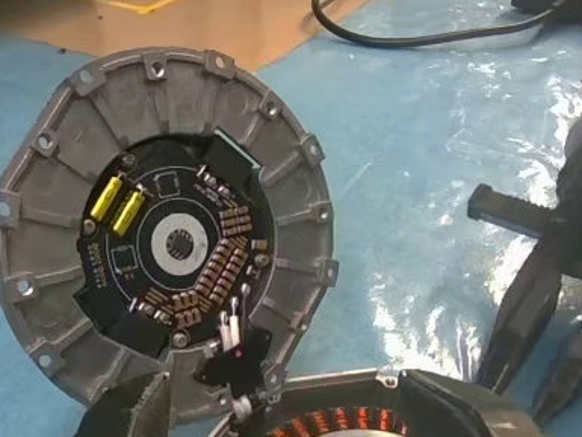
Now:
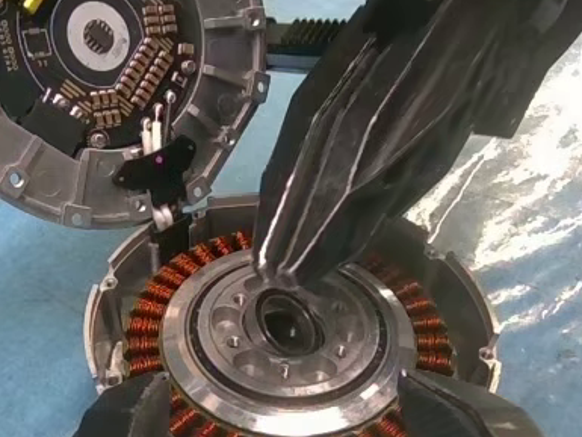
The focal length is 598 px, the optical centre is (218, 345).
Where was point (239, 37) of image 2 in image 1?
[309, 229]
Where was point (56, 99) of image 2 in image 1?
[141, 306]
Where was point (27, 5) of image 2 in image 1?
[117, 227]
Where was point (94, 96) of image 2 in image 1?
[176, 299]
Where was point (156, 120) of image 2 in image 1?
[233, 314]
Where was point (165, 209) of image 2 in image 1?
[244, 399]
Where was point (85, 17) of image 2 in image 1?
[167, 229]
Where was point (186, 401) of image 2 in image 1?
out of view
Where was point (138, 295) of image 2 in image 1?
out of view
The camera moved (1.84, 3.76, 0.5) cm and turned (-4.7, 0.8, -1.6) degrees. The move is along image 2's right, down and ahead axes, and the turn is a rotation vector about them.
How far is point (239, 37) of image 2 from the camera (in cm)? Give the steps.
Match in image 1: (309, 229)
Lens distortion: too large to triangulate
Depth by eye ≈ 15.7 cm
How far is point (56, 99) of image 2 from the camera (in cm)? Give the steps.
Match in image 1: (141, 306)
Lens distortion: small
Without the rotation = (141, 306) rotated by (4.7, -0.8, 1.6) degrees = (134, 254)
Shift in y = 254 − 99 = 155 px
Pixels from centre = 254 − 345 = -91 px
Depth = (focal length × move down − pixels from centre × move ahead) ÷ shift = (598 × 3.76 − (-91) × 0.5) ÷ 155 = (2248.48 − (-45.5)) ÷ 155 = 2293.98 ÷ 155 = 14.8 cm
